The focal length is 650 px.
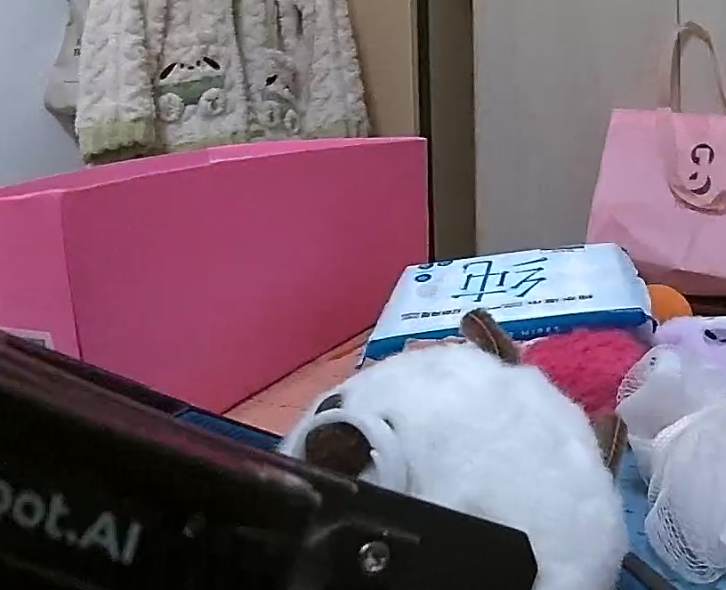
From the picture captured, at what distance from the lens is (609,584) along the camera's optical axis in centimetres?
10.6

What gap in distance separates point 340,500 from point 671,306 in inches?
11.11

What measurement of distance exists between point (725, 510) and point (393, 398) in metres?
0.099

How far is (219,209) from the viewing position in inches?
10.84

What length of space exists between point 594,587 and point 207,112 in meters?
1.075

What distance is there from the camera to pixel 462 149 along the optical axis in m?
1.406

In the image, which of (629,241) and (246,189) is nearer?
(246,189)

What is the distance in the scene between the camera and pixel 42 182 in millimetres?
405

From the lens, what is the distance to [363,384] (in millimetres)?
125

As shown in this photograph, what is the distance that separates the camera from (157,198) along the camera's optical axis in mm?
246

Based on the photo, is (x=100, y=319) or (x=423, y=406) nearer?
(x=423, y=406)

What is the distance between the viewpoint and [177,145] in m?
1.058

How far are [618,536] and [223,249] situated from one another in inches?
8.29

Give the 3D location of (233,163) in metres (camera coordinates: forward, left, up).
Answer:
(0.280, 0.056, 0.058)

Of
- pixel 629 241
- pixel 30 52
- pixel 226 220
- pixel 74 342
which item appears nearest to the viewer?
pixel 74 342

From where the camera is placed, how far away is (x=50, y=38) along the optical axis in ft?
4.710

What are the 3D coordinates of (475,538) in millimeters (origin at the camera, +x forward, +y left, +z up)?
(94, -17, -36)

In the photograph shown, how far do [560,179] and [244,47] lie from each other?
599mm

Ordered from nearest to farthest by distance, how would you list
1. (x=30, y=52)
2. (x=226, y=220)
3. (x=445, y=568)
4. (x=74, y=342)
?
(x=445, y=568)
(x=74, y=342)
(x=226, y=220)
(x=30, y=52)

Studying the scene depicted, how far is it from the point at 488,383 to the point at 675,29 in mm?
1011

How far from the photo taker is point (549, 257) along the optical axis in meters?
0.310

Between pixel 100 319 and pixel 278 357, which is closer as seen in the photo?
pixel 100 319

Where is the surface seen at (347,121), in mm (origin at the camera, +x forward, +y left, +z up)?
(1227, 35, 328)
